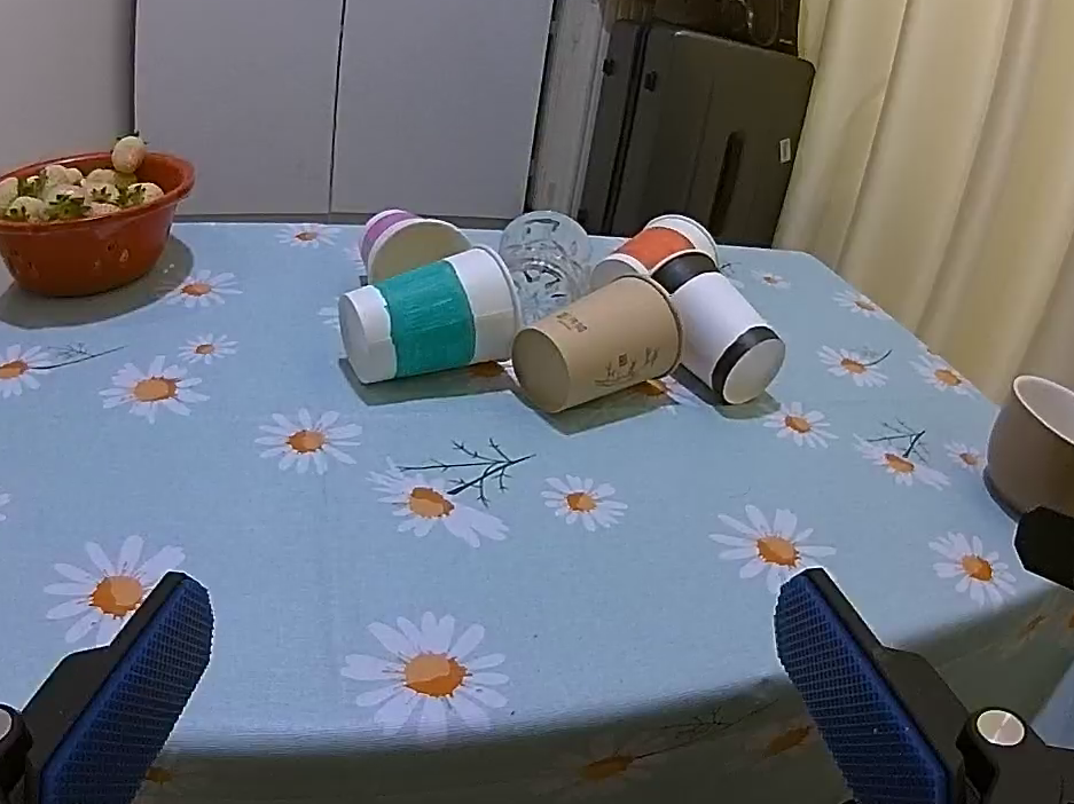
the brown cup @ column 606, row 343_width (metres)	0.056
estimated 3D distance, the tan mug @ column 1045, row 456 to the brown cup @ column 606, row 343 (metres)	0.290
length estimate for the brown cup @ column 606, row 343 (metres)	0.102
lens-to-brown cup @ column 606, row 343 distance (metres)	0.396
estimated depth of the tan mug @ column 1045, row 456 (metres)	0.340
